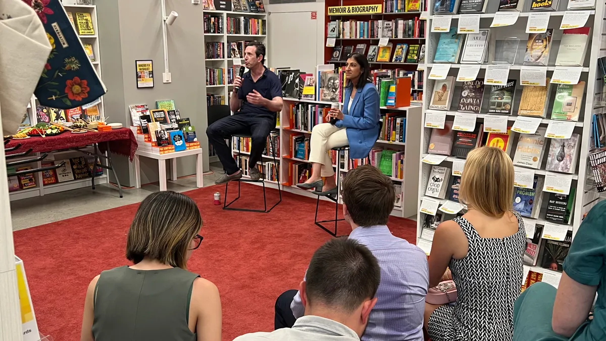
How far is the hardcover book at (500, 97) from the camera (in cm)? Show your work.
Opposite edges: (509, 80), (504, 114)
Physical size ≈ 22.9 cm
Size in pixels = sqrt((509 - 504)^2 + (114 - 80)^2) = 34 px
Focal length ≈ 550 px
Distance = focal length * physical size / size in pixels = 550 * 22.9 / 34 = 370.4 cm
